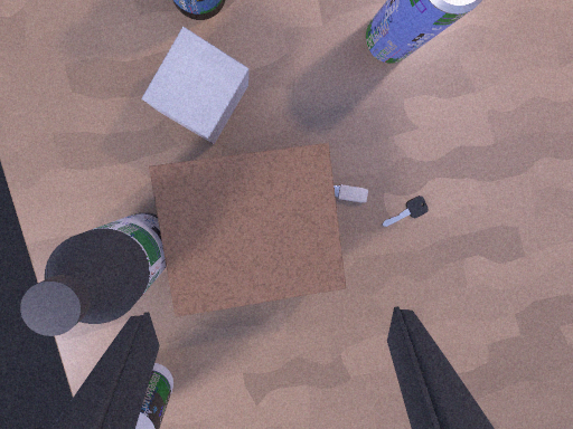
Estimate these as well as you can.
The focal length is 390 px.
Question: the depth at the plug at 350,193 in centimeters? Roughly is fine.
Answer: 41 centimetres

Question: What's the distance to the can at 411,26 from the camera position in centimeters? Roughly is fine.
Answer: 31 centimetres

Question: distance from the can at 411,26 to the key at 410,210 in centimeters? Roughly is fine.
Answer: 19 centimetres

Question: Give me the range from the camera to the bottle at 96,275. (in centimeters) Roughly is fine.
Answer: 23 centimetres

Question: I need to know which of the box at 249,228 and the spot at 456,46 is farther from the camera.
Answer: the spot at 456,46

Question: How far away does the key at 410,210 sit from the point where this was shot in centimeters? Roughly is fine.
Answer: 42 centimetres

